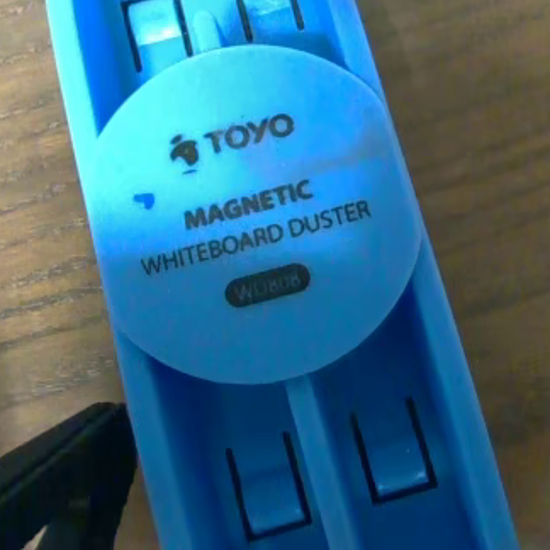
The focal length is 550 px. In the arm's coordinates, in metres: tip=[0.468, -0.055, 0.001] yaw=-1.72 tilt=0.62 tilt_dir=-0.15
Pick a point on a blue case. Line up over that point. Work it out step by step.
Blue case: at (303, 404)
Spot straight below the gripper: (352, 444)
Offset right in the picture ≈ -0.007 m
Offset up in the picture ≈ 0.008 m
Picture right, in the arm's axes = (cos(yaw), sin(yaw)) = (cos(-1.72), sin(-1.72)) = (-0.149, -0.989)
Picture up, in the arm's axes = (-sin(yaw), cos(yaw)) = (0.989, -0.149)
Move = offset right × picture right + offset up × picture up = -0.007 × (-0.149, -0.989) + 0.008 × (0.989, -0.149) = (0.009, 0.006) m
Target = tip + move = (0.468, -0.055) + (0.009, 0.006) = (0.477, -0.049) m
Length of the move = √(0.009² + 0.006²) = 0.011 m
Lined up before the move (within 0.02 m)? 0.011 < 0.02, so yes
